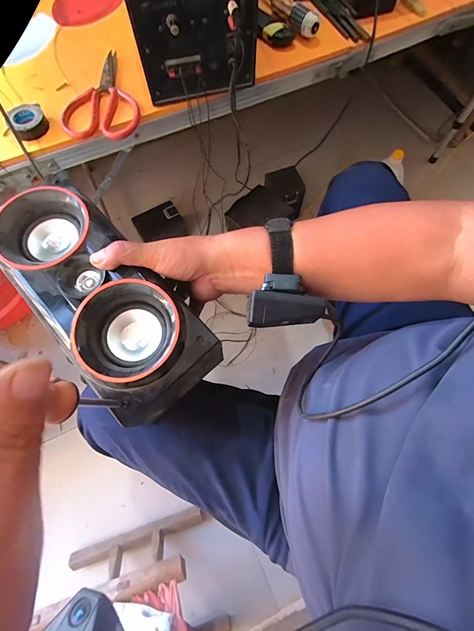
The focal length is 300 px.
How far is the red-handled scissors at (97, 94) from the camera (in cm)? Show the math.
Edges: (110, 50), (110, 140)
Actual size parallel to the image plane ~ 14.0 cm
Size in the image = 140 - 50 = 90 px
Distance from the camera = focal length * actual size / size in the image = 300 * 14.0 / 90 = 46.7 cm
